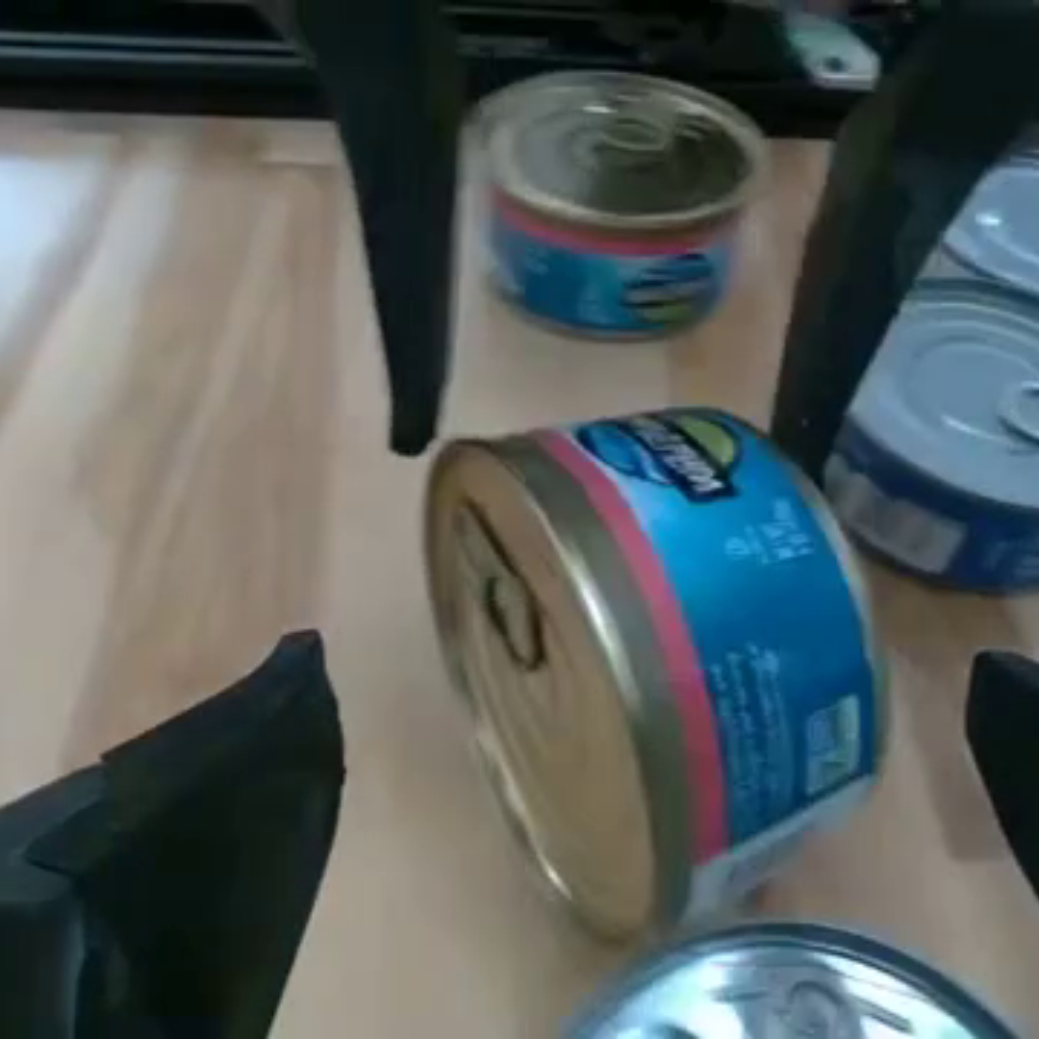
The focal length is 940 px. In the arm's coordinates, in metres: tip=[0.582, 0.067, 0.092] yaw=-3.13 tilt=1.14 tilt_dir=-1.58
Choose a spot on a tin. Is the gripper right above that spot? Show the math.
Tin: pixel (656, 665)
Spot straight below the gripper: (657, 772)
Offset right in the image ≈ -0.001 m
Offset up in the image ≈ 0.010 m
Image right, in the arm's axes = (cos(yaw), sin(yaw)) = (cos(-3.13), sin(-3.13)) = (-1.000, -0.012)
Image up, in the arm's axes = (-sin(yaw), cos(yaw)) = (0.012, -1.000)
Move = offset right × image right + offset up × image up = -0.001 × (-1.000, -0.012) + 0.010 × (0.012, -1.000) = (0.001, -0.010) m
Target = tip + move = (0.582, 0.067) + (0.001, -0.010) = (0.583, 0.057) m
Distance to move = √(0.001² + (-0.010)²) = 0.010 m
Lined up (within 0.02 m)? 0.010 < 0.02, so yes
